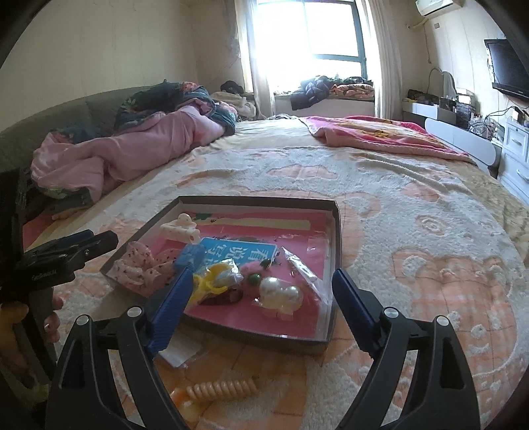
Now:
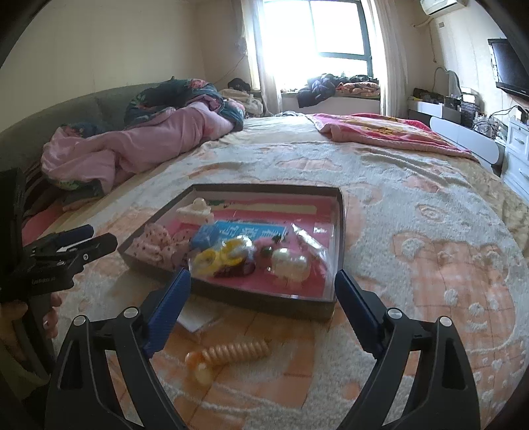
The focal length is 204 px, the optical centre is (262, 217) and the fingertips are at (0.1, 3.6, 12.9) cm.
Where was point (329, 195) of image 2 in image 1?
[324, 209]
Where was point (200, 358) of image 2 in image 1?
[185, 396]
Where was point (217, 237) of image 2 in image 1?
[202, 259]
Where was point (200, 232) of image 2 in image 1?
[184, 253]
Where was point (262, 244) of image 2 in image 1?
[249, 271]
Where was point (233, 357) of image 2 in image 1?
[218, 395]
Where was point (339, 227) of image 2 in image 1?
[334, 246]
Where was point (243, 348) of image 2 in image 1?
[229, 386]
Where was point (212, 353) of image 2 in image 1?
[196, 391]
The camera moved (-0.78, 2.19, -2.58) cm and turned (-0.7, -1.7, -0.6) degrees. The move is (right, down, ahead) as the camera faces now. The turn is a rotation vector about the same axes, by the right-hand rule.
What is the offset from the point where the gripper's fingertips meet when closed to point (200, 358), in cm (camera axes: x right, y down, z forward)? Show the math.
Match in image 1: (185, 396)
Lens distortion: too large to triangulate
Depth ~ 13.3 cm
Right of the camera ~ -5.1 cm
Down from the camera ~ 11.7 cm
From the fingertips = (right, down, depth) - fingertips = (-5.1, 11.7, 13.3) - (0.1, 3.6, 12.9) = (-5.2, 8.1, 0.4) cm
Would the fingertips close on that exact spot? no
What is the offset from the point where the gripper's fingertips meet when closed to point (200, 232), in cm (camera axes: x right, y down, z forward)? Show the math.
Match in image 1: (184, 253)
Lens distortion: too large to triangulate
Depth ~ 27.9 cm
Right of the camera ~ -8.7 cm
Down from the camera ~ 2.2 cm
From the fingertips = (right, down, depth) - fingertips = (-8.7, 2.2, 27.9) - (0.1, 3.6, 12.9) = (-8.8, -1.4, 15.0) cm
Would the fingertips close on that exact spot? no
